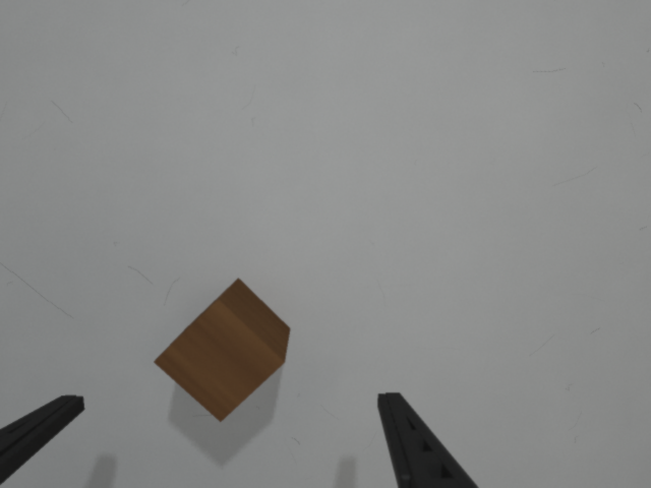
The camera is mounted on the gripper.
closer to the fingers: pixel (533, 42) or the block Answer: the block
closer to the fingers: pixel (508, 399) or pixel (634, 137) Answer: pixel (508, 399)
